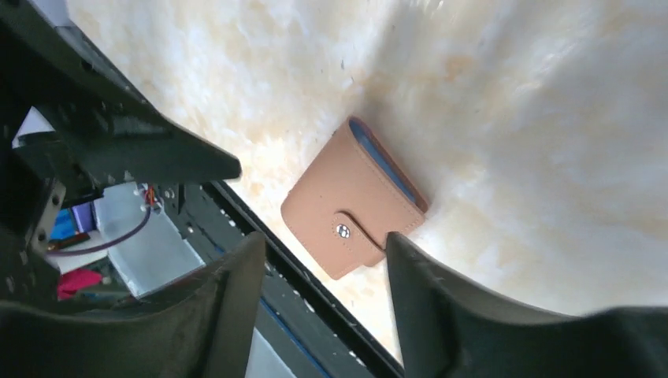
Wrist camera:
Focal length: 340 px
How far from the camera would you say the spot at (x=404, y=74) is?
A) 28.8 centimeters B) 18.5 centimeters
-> B
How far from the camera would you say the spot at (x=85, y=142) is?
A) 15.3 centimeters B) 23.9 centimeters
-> A
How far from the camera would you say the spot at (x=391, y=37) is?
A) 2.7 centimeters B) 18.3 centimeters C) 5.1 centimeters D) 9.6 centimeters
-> B
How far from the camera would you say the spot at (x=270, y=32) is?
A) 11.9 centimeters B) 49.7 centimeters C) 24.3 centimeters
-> C
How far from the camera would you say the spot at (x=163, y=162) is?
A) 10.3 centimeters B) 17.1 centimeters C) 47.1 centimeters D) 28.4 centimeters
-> B
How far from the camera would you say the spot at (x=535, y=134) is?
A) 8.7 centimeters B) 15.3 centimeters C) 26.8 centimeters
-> B
